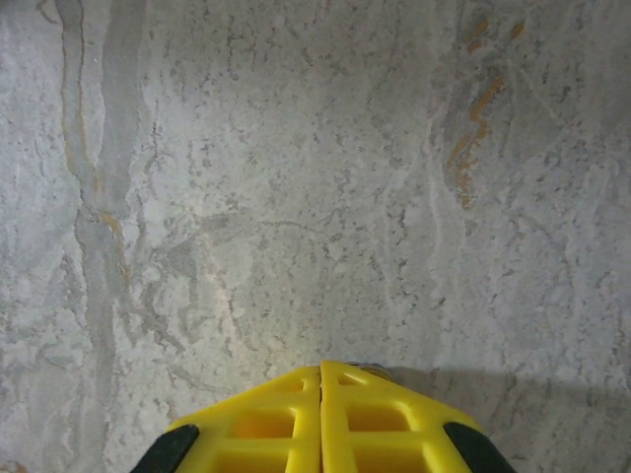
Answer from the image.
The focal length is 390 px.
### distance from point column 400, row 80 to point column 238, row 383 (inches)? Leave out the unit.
4

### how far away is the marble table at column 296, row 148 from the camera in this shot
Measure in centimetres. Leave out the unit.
10

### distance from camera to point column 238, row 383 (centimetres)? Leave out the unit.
10

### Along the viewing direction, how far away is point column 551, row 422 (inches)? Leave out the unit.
4

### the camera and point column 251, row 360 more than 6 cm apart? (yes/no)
Yes

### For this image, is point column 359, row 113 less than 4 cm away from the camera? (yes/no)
No

